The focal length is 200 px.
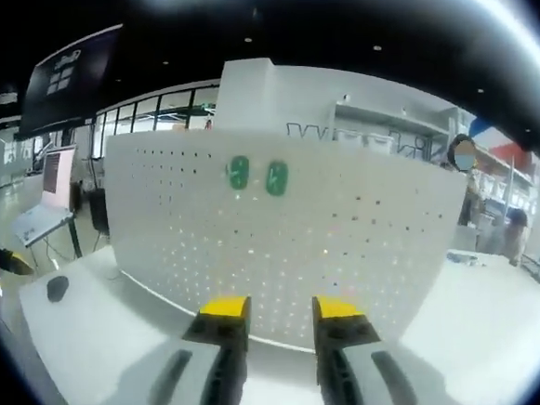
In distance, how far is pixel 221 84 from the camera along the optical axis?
2.562 metres

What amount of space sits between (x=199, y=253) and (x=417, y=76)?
310.1cm

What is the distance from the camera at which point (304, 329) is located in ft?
0.931

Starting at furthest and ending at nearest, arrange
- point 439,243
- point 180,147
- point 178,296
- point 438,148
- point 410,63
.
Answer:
point 438,148, point 410,63, point 178,296, point 180,147, point 439,243

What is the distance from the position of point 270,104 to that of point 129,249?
2716mm

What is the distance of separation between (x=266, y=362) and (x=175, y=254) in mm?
259

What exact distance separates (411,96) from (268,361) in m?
3.217

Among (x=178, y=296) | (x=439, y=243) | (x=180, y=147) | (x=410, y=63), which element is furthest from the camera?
(x=410, y=63)

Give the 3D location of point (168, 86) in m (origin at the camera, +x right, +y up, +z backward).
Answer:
(-2.305, 2.591, -3.421)

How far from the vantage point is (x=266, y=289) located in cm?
28.3

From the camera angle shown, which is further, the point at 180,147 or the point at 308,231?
the point at 180,147

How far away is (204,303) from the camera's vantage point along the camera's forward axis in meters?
0.332

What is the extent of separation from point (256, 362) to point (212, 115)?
12.728ft

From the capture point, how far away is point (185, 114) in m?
3.583

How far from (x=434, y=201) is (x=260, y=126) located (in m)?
2.621

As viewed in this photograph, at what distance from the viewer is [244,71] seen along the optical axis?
8.009 ft

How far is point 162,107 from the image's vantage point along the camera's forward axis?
3709 mm

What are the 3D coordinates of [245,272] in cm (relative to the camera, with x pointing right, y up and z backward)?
(-3.8, -10.7, -28.7)

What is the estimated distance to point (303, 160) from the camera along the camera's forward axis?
23.1cm

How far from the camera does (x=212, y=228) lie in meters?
0.287

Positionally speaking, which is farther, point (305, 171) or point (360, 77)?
point (360, 77)

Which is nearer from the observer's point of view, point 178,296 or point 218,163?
point 218,163

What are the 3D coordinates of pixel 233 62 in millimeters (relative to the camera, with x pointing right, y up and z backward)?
(-590, 2170, -2452)
